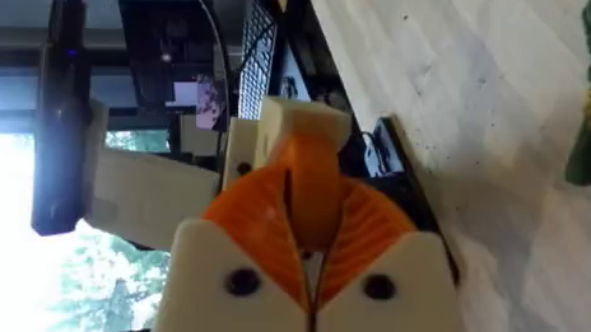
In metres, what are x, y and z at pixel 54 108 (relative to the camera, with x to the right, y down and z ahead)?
(-0.147, -0.035, 0.285)

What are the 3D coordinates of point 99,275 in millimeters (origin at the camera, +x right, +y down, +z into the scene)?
(-1404, 789, 3355)

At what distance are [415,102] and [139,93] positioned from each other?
6.284ft

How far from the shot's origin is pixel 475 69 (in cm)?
35.8

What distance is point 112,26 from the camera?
3309 mm

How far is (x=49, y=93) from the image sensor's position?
0.283m

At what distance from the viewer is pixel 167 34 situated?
6.610 feet

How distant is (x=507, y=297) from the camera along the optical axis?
332 millimetres

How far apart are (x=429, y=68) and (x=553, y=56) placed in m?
0.148

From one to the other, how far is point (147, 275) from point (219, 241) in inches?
141.35

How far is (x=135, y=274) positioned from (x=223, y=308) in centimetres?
359.6

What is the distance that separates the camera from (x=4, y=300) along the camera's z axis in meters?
3.022

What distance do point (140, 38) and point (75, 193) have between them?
6.016ft

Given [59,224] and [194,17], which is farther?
[194,17]

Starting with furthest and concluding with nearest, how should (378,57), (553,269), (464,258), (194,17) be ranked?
(194,17) > (378,57) > (464,258) > (553,269)

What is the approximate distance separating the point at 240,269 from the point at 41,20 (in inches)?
142.49

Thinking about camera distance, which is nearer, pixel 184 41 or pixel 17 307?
pixel 184 41

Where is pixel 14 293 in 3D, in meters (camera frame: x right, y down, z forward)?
(-1.843, 0.838, 3.066)

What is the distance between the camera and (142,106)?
7.243 ft

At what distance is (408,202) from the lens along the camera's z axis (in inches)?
17.43

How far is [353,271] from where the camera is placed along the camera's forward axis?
15.2cm

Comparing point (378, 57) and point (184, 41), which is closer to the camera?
point (378, 57)

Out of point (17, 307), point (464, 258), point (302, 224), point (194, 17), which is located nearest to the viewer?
point (302, 224)
